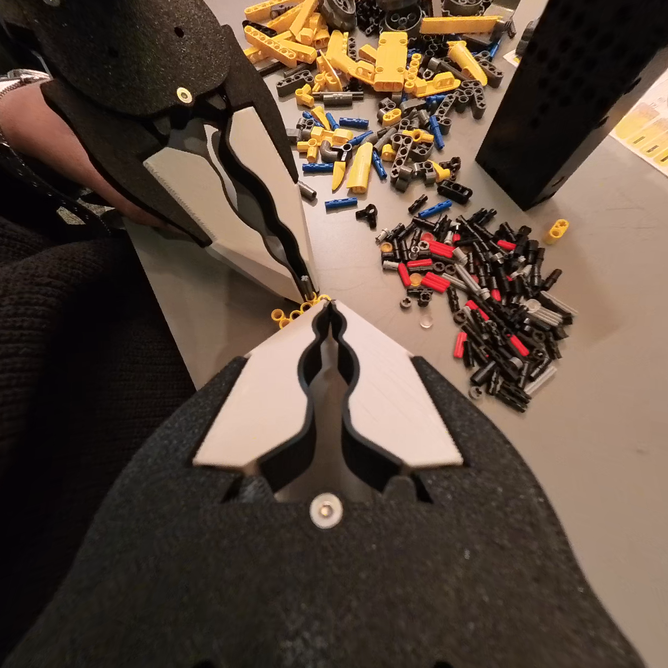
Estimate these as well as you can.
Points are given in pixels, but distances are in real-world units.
Tell me the distance between the spot at pixel (562, 170) and the spot at pixel (403, 150). Round it.

Approximately 0.10 m.

Depth-wise, which is further back, the spot at pixel (378, 263) or the spot at pixel (285, 630)?

The spot at pixel (378, 263).

In this image, is the spot at pixel (372, 499) over 0.09 m away from the camera?

Yes.

Estimate depth: the spot at pixel (122, 503). Round it.

Approximately 0.06 m.

